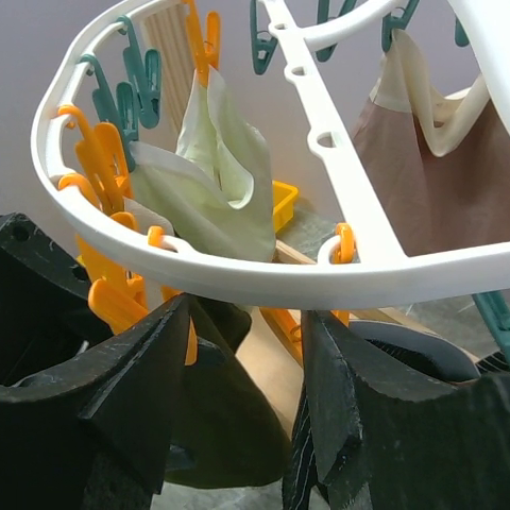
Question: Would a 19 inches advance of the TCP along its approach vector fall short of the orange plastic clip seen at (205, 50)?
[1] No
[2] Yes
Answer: 1

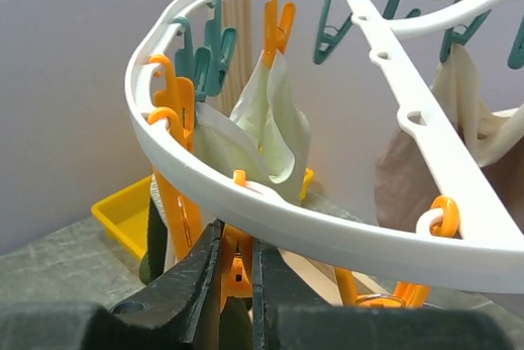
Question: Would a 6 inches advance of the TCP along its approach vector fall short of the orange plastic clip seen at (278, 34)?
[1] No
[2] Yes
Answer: 2

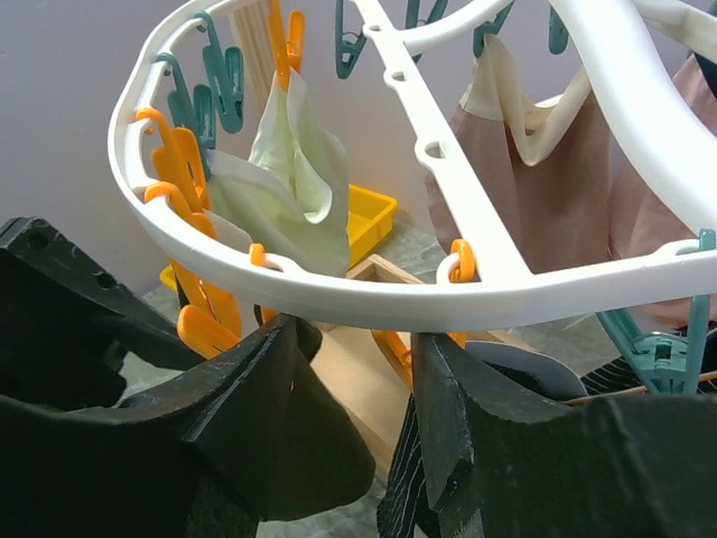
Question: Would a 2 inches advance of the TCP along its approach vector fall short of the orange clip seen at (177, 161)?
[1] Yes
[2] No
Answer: 1

